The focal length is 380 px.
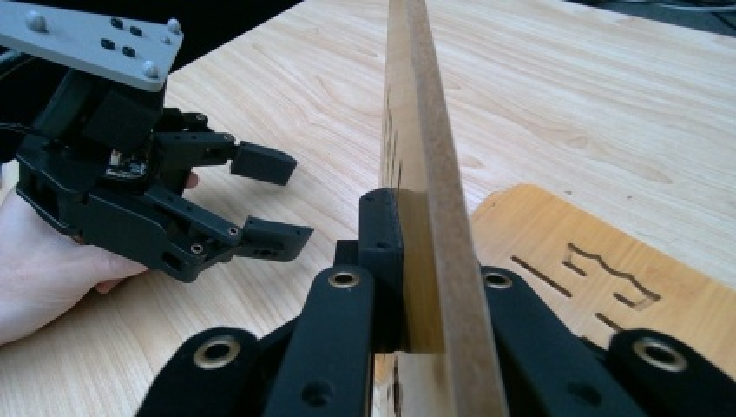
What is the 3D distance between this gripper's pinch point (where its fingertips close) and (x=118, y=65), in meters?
0.123

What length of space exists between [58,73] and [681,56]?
0.406 meters

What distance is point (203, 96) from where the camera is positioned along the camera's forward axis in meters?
0.376

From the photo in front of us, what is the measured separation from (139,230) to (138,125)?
0.045m

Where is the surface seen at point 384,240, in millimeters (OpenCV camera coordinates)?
(4, 8, 92)

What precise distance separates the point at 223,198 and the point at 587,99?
0.934ft

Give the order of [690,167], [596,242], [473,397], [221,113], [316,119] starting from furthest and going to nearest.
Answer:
1. [221,113]
2. [316,119]
3. [690,167]
4. [596,242]
5. [473,397]

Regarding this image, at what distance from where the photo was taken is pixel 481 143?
274mm

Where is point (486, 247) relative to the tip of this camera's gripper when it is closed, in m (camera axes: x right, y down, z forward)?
(0.058, 0.016, 0.100)

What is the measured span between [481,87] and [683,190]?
0.158m

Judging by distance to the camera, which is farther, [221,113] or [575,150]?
[221,113]

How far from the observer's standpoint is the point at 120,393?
0.201 metres

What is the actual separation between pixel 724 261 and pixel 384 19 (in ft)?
1.181

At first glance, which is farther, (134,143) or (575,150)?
(575,150)

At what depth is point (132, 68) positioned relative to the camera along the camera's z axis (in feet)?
0.473

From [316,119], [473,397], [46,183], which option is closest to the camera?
[473,397]

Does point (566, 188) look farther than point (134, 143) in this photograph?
Yes

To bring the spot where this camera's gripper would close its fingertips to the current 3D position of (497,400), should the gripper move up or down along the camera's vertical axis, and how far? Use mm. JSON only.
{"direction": "down", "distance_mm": 18}

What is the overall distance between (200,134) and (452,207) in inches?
7.83

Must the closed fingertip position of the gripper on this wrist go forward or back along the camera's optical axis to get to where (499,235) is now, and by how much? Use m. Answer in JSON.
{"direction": "forward", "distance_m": 0.103}

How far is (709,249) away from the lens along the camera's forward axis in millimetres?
199

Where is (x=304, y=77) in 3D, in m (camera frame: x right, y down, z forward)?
(-0.061, -0.128, 0.367)

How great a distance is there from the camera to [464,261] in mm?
61

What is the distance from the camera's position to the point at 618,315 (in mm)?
179

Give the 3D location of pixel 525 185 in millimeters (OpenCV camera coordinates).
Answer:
(98, -14, 233)

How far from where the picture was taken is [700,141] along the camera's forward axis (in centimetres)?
24.3

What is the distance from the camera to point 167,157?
208mm
